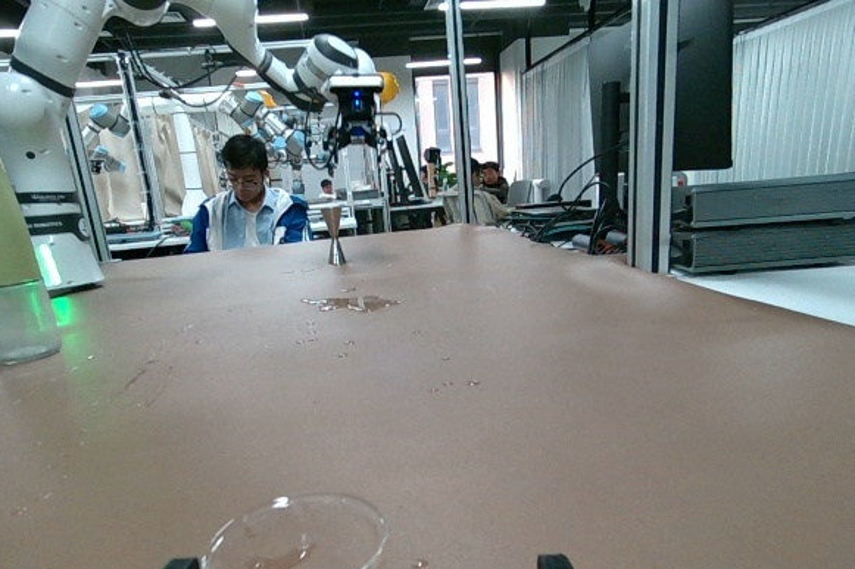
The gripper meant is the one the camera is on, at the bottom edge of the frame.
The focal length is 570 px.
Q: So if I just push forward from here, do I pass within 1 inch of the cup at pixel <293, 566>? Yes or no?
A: no
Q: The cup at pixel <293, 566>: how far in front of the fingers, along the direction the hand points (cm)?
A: approx. 6.8 centimeters
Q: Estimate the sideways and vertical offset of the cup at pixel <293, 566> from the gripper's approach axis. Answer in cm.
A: left: 3.7 centimeters and down: 3.6 centimeters
